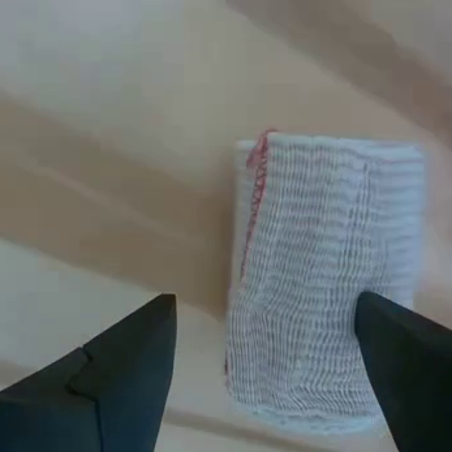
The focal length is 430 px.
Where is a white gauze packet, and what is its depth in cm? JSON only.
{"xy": [322, 282], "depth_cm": 10.8}
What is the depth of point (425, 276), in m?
0.175
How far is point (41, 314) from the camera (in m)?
0.134
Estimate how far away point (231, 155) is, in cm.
13.9
